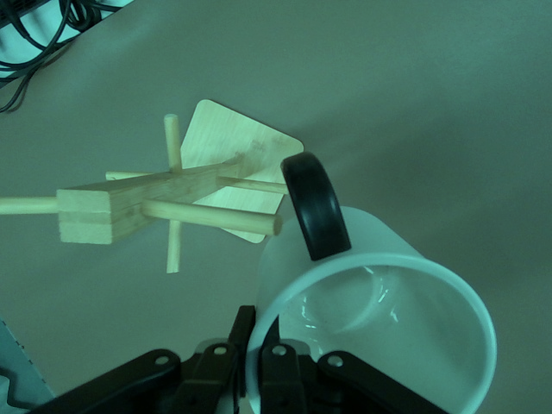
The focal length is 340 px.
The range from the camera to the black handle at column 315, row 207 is 11.5 cm.
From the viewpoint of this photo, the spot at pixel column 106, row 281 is 53.0 cm away.
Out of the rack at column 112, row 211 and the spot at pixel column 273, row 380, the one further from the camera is the rack at column 112, row 211.
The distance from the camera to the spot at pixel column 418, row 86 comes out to 44.9 cm.
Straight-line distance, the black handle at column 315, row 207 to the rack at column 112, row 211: 9.5 cm.
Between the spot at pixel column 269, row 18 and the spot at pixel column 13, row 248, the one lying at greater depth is the spot at pixel column 13, row 248.
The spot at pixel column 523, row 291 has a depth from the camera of 48.8 cm.
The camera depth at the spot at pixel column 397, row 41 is 44.1 cm.
